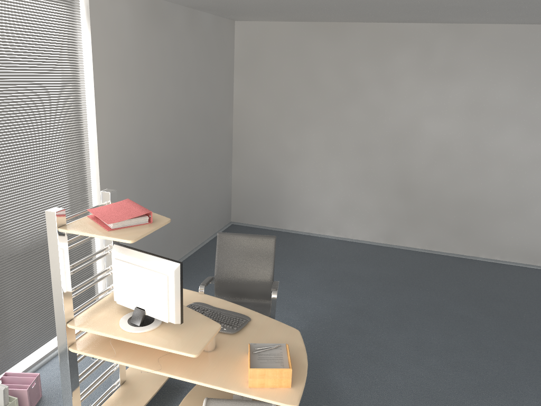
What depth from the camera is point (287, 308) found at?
481cm

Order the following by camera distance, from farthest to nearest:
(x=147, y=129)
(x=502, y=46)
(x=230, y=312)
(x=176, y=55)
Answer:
(x=502, y=46) → (x=176, y=55) → (x=147, y=129) → (x=230, y=312)

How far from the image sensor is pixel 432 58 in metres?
5.92

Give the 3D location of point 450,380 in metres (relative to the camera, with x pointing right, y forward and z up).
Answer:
(1.45, 3.78, -1.43)

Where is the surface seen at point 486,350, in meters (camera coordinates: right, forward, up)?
(1.95, 4.22, -1.33)

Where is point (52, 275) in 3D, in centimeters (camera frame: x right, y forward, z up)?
(-123, 265, -41)

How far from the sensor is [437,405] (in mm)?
3485

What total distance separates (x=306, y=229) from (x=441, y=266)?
77.8 inches

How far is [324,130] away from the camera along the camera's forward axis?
6571 millimetres

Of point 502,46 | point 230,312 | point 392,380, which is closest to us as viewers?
point 230,312

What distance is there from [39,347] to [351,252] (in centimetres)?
396

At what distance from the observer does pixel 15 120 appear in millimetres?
3318

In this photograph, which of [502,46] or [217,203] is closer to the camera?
[502,46]

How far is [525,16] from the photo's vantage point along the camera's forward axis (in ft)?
15.8

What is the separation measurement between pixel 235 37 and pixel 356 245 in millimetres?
3416

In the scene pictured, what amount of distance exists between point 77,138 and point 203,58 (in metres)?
2.37

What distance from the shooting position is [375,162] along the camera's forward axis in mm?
6462

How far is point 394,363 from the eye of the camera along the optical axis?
3.98 meters

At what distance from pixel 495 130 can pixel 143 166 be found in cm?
432

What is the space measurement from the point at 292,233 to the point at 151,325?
4475 millimetres

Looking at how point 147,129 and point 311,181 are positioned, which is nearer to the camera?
point 147,129

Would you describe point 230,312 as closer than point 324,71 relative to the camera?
Yes

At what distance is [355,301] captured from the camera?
5024mm
